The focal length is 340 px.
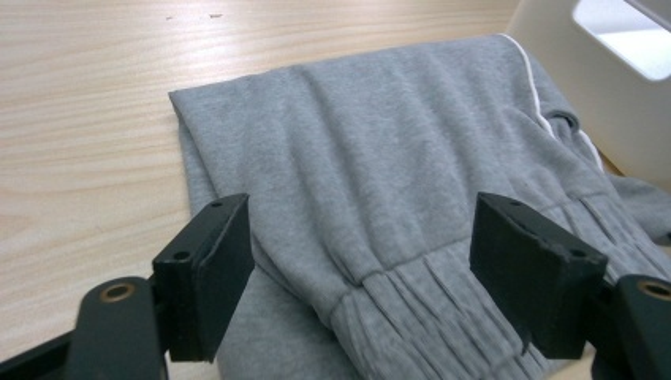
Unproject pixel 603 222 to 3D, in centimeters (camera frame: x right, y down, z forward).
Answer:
(11.2, 1.3, 14.3)

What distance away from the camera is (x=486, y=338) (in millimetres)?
109

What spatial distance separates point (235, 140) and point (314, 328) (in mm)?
97

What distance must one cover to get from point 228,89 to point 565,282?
0.179 meters

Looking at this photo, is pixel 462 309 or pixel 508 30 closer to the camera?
pixel 462 309

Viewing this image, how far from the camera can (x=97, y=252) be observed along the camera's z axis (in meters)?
0.146

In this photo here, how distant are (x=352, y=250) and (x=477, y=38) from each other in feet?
0.593

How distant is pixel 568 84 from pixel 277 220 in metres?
0.223

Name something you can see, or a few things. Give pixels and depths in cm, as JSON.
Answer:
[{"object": "grey garment", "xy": [412, 206], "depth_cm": 14.4}]

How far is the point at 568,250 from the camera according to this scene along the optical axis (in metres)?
0.065

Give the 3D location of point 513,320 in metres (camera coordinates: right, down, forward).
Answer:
(0.040, 0.029, 0.077)

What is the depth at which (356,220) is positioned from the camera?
135 millimetres

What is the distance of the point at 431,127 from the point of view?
0.564 feet

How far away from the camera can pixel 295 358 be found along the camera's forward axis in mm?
122

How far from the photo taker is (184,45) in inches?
9.13

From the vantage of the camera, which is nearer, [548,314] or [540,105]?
[548,314]

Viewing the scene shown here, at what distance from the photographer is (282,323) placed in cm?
13.1

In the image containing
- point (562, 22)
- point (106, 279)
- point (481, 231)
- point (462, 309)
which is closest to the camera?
point (481, 231)
